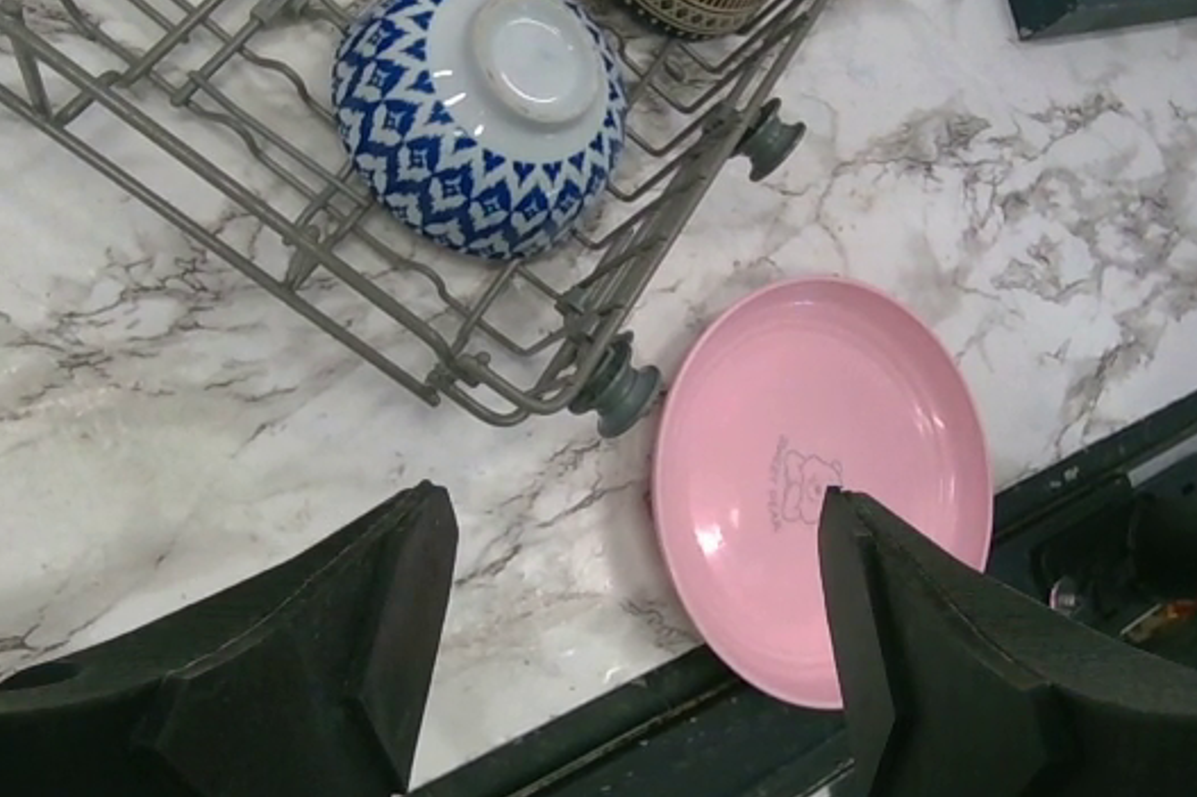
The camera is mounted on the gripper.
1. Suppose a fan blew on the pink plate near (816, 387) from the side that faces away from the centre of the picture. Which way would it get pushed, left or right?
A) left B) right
A)
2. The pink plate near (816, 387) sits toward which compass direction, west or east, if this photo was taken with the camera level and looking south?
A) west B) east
A)
